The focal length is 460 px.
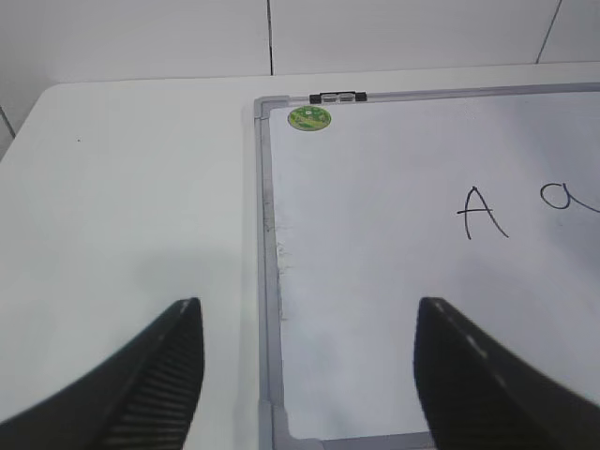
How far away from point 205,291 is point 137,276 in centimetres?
6.5

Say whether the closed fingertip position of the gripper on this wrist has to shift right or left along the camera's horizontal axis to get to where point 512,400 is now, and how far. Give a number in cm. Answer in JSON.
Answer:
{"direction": "right", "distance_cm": 3.1}

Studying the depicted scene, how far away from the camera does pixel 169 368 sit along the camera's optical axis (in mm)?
94

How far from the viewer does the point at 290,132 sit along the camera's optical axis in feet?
1.825

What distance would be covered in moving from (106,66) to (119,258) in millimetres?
337

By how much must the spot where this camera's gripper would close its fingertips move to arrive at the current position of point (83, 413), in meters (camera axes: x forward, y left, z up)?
(-0.050, 0.035, 0.001)

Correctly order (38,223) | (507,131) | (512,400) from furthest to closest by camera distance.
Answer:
(507,131) > (38,223) > (512,400)

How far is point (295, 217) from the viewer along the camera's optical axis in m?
0.460

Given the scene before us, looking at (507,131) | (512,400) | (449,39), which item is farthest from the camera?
(449,39)

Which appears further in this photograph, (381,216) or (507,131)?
(507,131)

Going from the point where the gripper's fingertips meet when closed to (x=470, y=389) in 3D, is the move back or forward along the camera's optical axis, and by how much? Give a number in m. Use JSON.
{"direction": "back", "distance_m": 0.034}

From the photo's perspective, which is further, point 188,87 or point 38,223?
point 188,87

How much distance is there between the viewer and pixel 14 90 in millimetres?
651

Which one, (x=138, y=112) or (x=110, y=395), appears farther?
(x=138, y=112)

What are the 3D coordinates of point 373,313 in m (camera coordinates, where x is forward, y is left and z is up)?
(0.383, -0.061, -0.086)

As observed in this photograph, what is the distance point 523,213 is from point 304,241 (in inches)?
8.72

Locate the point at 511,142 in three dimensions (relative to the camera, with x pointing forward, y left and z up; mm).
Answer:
(542, -246, 78)

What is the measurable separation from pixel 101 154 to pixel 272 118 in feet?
0.672

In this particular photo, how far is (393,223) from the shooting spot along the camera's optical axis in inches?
17.86

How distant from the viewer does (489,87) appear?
0.623 m

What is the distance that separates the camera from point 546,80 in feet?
2.165

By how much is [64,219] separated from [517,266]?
43.3 cm

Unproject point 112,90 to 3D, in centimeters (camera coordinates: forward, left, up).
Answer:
(63.3, 25.5, 16.3)

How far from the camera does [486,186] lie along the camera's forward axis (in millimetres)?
491

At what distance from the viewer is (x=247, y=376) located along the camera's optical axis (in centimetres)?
34.8

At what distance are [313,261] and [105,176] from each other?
0.256 m

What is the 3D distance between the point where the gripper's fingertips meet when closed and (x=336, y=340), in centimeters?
25.6
